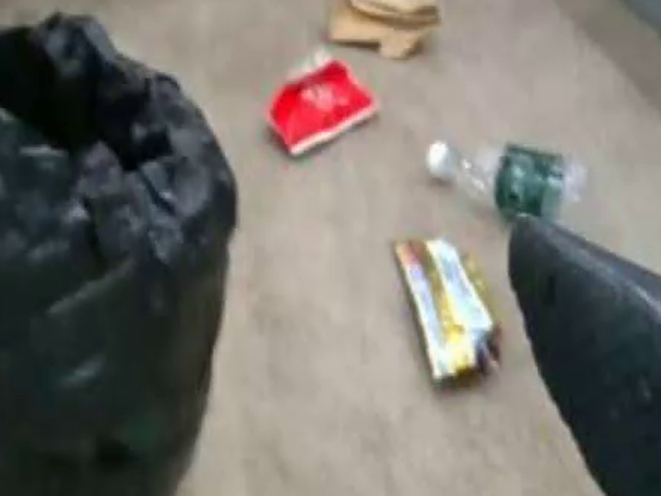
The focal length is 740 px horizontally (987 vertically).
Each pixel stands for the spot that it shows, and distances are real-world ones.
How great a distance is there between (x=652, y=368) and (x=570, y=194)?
0.786 metres

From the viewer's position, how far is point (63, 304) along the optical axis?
28.3cm

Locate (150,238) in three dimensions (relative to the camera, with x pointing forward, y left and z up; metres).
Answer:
(0.309, 0.078, 0.003)

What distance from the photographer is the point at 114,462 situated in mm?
327

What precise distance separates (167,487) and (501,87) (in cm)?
90.3

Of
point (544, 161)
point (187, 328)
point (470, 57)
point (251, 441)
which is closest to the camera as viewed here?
point (187, 328)

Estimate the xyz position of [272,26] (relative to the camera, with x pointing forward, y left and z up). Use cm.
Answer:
(129.3, 10.5, 29.3)

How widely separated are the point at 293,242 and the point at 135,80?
1.354ft

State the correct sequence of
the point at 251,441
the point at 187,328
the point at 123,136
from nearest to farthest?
the point at 187,328
the point at 123,136
the point at 251,441

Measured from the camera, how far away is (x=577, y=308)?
0.408ft

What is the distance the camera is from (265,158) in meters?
0.970

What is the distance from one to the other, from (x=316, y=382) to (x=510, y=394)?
17.1cm

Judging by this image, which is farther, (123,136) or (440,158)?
(440,158)

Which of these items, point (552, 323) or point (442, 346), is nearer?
point (552, 323)

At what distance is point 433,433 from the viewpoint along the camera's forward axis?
0.657 meters

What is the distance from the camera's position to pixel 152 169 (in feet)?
1.132

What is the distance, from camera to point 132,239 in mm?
300

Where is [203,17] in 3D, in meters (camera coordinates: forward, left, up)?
(1.316, 0.233, 0.316)

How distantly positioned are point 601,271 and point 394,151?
89.0cm

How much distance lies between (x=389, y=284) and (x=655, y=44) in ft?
2.387

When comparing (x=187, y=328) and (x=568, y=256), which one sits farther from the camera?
(x=187, y=328)

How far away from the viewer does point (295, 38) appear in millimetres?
1265

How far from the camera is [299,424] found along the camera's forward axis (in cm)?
64.8
